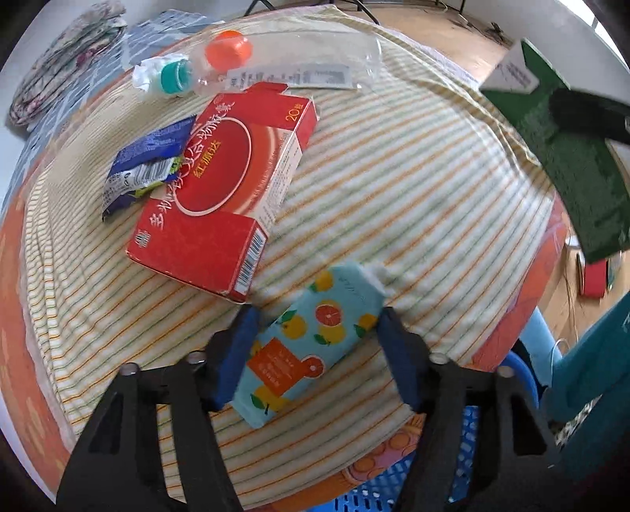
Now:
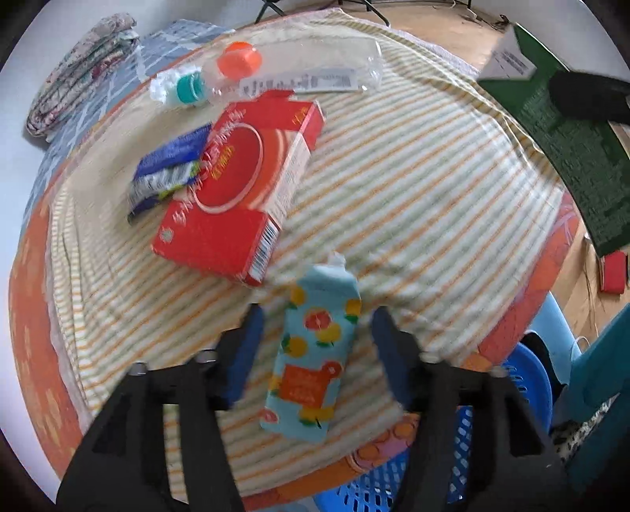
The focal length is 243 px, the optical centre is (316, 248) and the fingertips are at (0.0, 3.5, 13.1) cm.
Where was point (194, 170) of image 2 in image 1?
[175, 167]
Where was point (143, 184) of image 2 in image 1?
[119, 180]
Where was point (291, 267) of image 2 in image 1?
[280, 277]
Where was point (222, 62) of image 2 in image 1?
[210, 51]
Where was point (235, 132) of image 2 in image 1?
[221, 126]
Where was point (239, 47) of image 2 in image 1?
[229, 36]
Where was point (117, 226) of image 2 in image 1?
[92, 225]
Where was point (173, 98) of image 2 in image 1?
[156, 87]
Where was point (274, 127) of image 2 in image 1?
[264, 122]
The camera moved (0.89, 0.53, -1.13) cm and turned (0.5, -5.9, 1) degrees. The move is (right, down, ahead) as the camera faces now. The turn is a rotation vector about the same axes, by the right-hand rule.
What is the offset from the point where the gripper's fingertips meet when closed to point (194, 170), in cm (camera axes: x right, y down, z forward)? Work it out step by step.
In image 1: (175, 167)
Lens distortion: too large to triangulate
Depth ≈ 13.7 cm
Right of the camera ≈ -7.9 cm
Down from the camera ≈ -5.0 cm
From the fingertips = (right, down, depth) − fingertips = (-7.9, -5.0, 13.7) − (0.0, 3.5, 13.1) = (-7.9, -8.5, 0.6) cm
Between the fingers? no
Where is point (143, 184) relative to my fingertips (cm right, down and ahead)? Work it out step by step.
In image 1: (119, 180)
Lens distortion: too large to triangulate
Depth ≈ 14.4 cm
Right of the camera ≈ -13.0 cm
Down from the camera ≈ -4.8 cm
From the fingertips = (right, down, depth) − fingertips = (-13.0, -4.8, 14.4) − (0.0, 3.5, 13.1) = (-13.0, -8.3, 1.3) cm
Between the fingers? no
